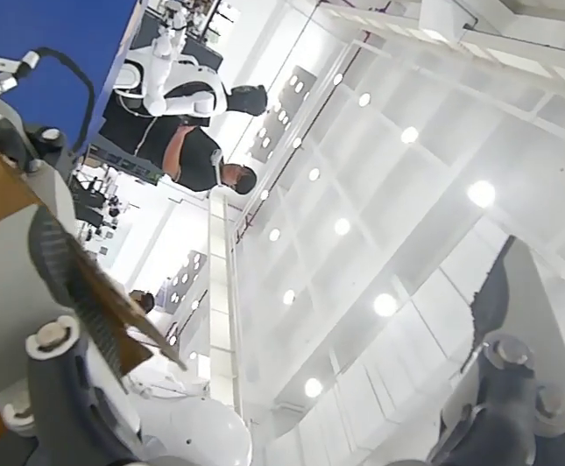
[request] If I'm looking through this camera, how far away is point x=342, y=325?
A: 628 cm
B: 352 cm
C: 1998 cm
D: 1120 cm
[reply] A: 628 cm
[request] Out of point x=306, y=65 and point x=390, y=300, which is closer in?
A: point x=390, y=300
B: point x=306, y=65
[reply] A: point x=390, y=300
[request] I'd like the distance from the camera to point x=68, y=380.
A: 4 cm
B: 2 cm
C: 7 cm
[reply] C: 7 cm
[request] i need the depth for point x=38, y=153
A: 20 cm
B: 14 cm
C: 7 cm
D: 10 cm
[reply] A: 20 cm
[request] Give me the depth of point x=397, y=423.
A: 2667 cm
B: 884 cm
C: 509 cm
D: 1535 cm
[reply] C: 509 cm
